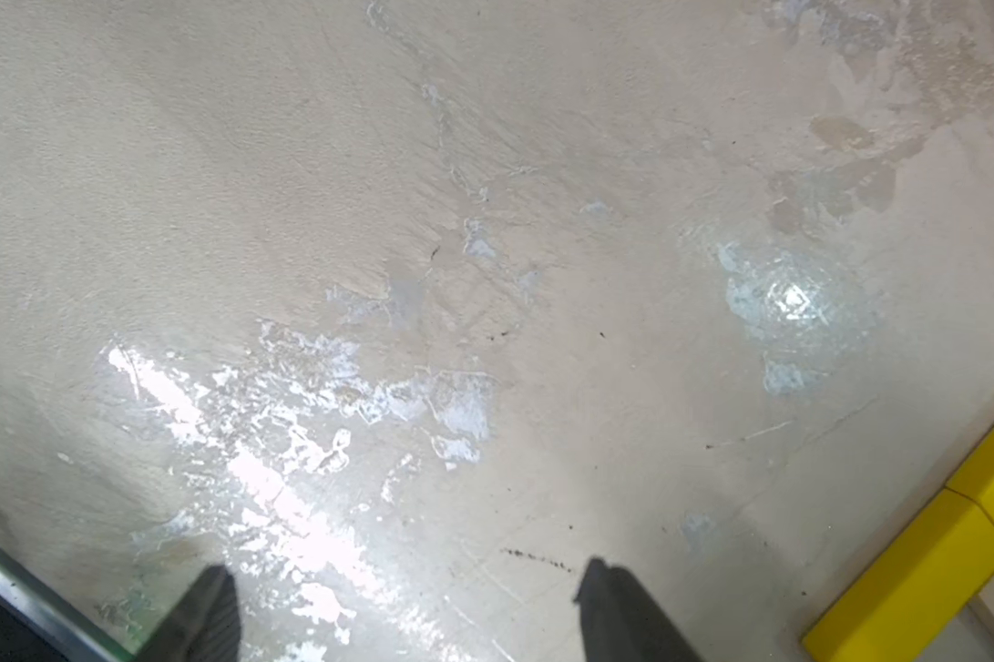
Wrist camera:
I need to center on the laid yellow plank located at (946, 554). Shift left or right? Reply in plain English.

My answer: right.

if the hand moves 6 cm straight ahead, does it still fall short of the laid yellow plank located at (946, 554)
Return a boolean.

true

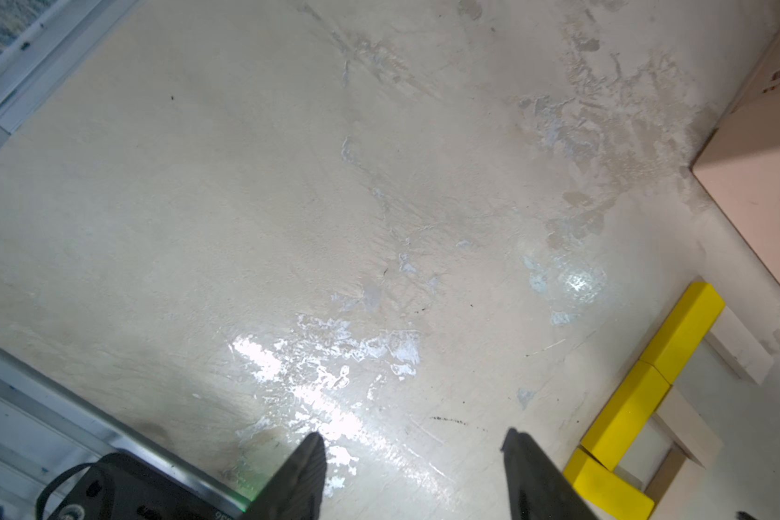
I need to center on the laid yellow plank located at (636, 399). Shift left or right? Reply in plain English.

My answer: right.

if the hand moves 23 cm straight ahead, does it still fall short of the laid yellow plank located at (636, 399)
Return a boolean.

false

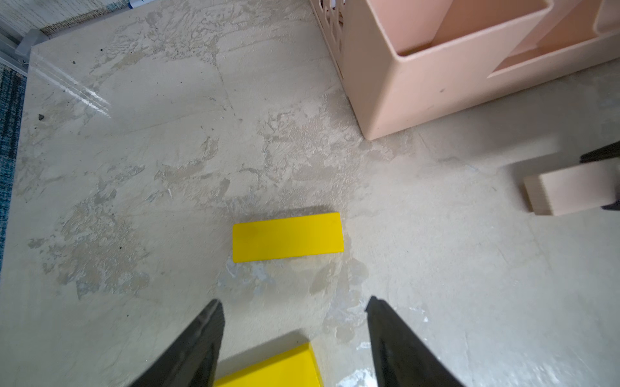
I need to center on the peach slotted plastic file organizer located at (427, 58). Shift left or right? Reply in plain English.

My answer: right.

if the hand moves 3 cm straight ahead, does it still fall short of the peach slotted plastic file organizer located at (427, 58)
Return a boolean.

true

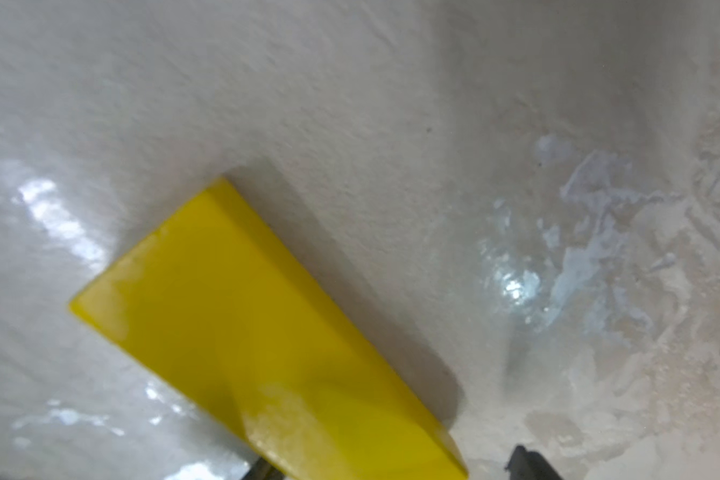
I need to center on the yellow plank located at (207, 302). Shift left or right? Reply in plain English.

My answer: left.

